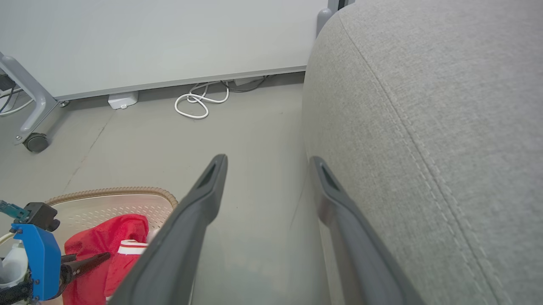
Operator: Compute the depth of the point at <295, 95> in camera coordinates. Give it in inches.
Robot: 27.7in
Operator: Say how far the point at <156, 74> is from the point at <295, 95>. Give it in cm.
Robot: 45.7cm
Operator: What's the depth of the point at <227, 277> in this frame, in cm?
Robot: 38.3cm
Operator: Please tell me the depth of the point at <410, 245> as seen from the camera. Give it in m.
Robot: 0.119m
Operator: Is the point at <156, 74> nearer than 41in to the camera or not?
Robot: yes
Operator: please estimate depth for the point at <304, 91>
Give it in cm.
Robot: 39.3cm
